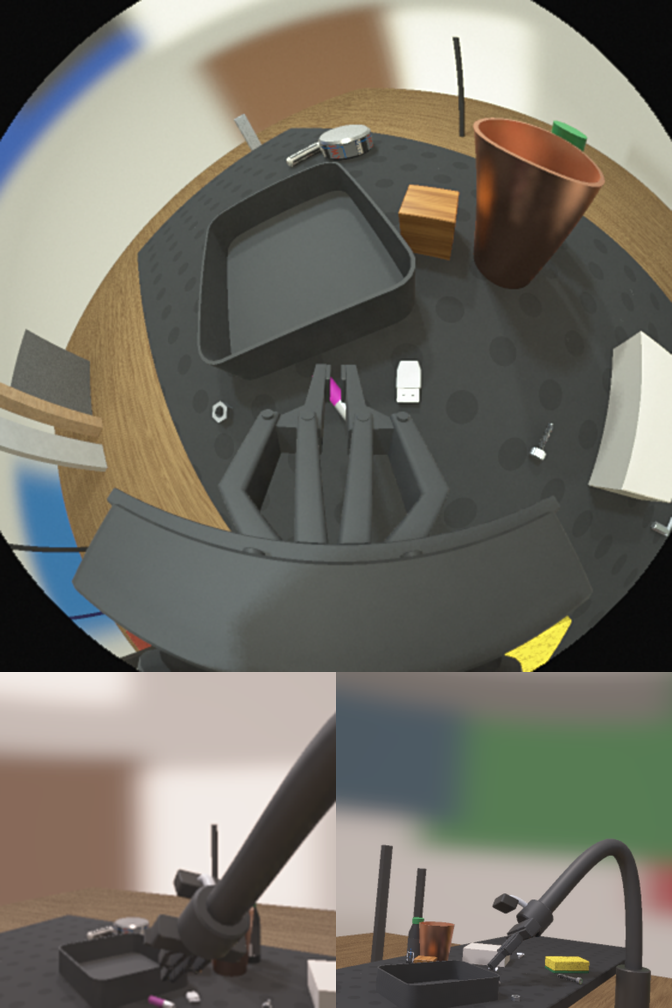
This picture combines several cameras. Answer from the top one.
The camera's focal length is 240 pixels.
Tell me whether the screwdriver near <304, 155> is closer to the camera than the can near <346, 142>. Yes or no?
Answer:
no
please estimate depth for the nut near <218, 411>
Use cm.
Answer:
That's 18.5cm.
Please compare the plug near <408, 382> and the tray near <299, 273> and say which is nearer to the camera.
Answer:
The plug is in front.
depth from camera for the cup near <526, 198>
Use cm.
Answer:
8.3cm.
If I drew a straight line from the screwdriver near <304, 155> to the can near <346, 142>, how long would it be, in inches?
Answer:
The distance is about 3.5in.
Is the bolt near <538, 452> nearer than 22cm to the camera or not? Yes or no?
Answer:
yes
